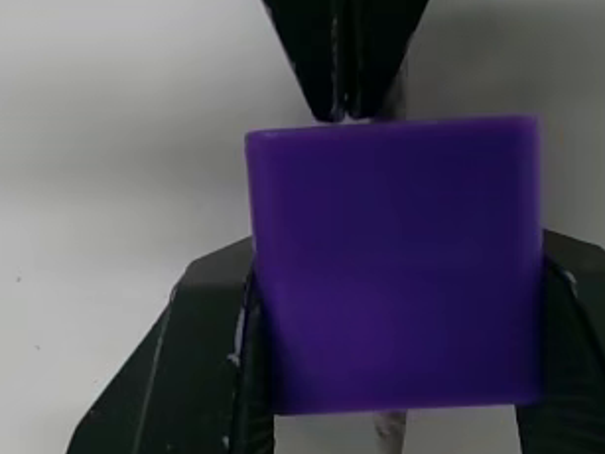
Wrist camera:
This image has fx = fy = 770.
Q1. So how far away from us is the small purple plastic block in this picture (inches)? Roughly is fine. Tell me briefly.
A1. Estimated at 3 in.

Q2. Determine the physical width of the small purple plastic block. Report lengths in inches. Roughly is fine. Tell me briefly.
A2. About 1 in.

